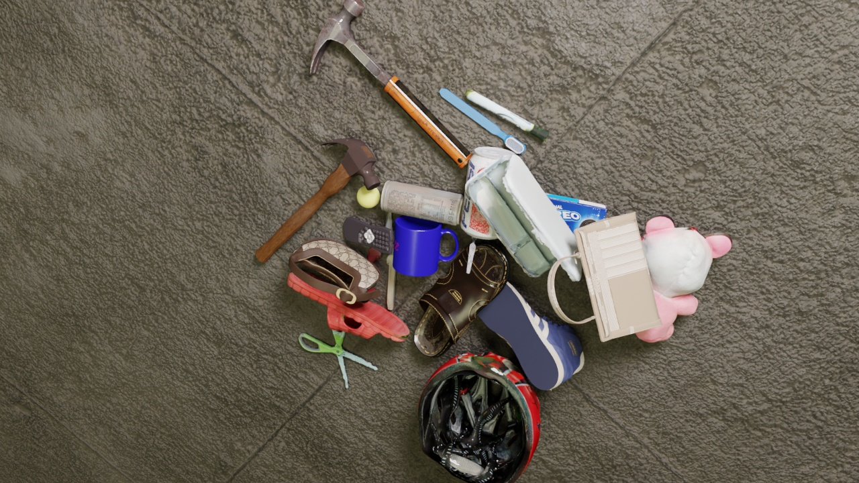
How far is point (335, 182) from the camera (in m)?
1.076
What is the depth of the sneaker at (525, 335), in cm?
107.1
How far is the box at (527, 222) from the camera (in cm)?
91.6
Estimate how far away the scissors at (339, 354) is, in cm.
121.5
